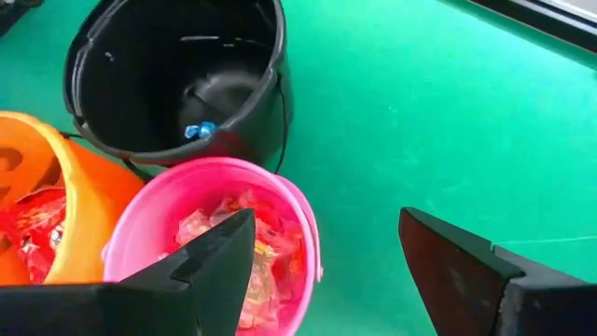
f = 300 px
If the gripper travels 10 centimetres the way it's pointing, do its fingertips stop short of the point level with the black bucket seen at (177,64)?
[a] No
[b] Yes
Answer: b
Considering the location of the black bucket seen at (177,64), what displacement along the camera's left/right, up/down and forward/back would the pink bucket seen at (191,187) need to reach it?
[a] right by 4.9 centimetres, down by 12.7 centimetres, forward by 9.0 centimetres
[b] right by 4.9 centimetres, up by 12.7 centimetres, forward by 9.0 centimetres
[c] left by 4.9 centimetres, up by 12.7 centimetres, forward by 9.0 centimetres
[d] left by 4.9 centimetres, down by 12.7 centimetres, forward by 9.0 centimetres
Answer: c
